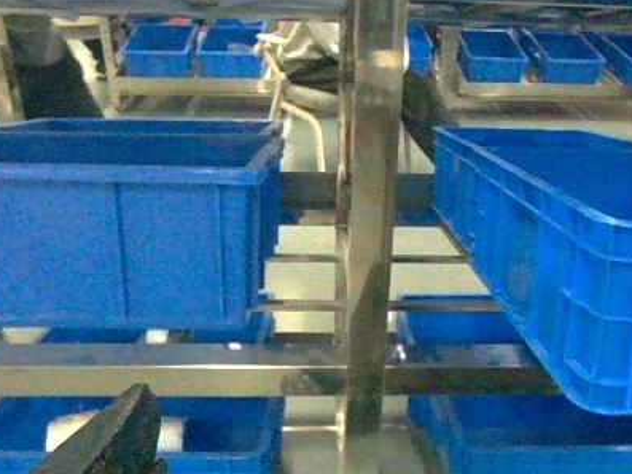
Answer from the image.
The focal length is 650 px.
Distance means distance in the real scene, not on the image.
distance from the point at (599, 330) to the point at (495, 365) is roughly 17cm
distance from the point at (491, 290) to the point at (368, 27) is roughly 37cm
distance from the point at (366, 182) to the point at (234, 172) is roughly 14cm
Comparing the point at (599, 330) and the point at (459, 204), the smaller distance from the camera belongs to the point at (599, 330).
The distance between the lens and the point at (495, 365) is 63cm.
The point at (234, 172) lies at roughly 62cm from the camera.
